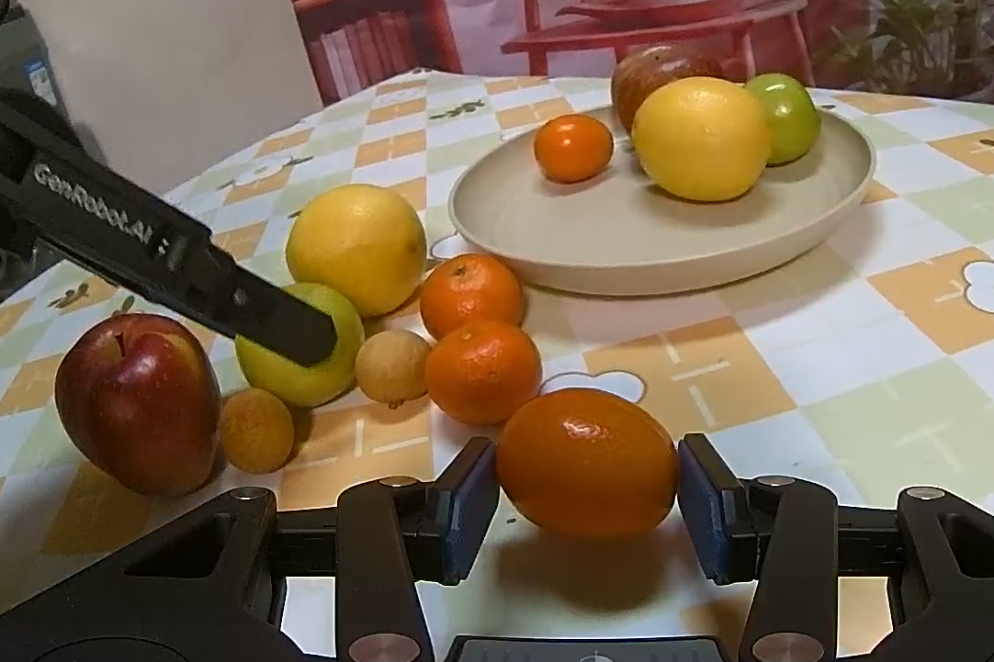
Q1. To reach the red apple at 137,391, does the yellow lemon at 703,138 need to go left or right, judging by the image?
A1. Left

Q2. width of the yellow lemon less than 3.4 centimeters?
A2. No

Q3. does moving the yellow lemon to the red apple at 137,391 mean bringing it closer to the camera or farther from the camera?
A3. Closer

Q4. Tell me whether the red apple at 137,391 needs to go down or up in the image to reach the beige plate at 611,233.
A4. Up

